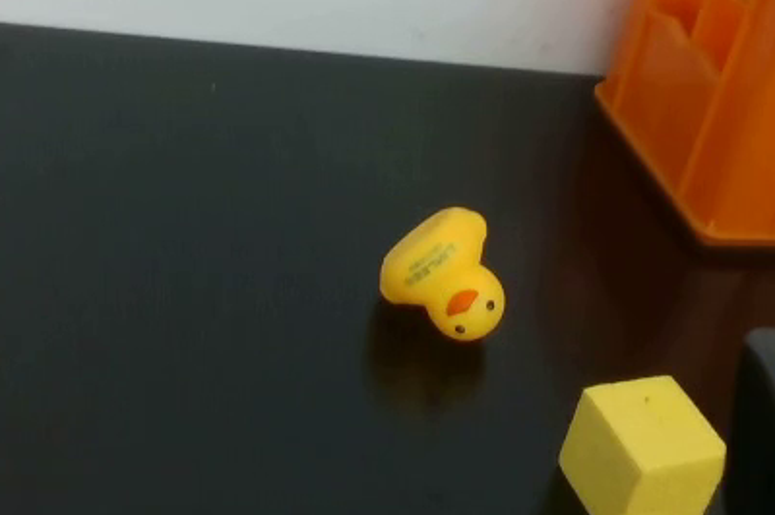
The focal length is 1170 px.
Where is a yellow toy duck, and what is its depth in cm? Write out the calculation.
Position in the image: (431, 272)
Edges: (403, 239), (504, 300)
Size in the image = sqrt((504 - 403)**2 + (300 - 239)**2) = 118 px
True size ~ 4.6 cm
Depth = focal length * true size / size in the image = 1170 * 4.6 / 118 = 45.6 cm
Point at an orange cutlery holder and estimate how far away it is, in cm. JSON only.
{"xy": [741, 88], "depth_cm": 51.7}
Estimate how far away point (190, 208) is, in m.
0.50
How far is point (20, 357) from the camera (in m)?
0.41
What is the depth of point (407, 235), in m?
0.47
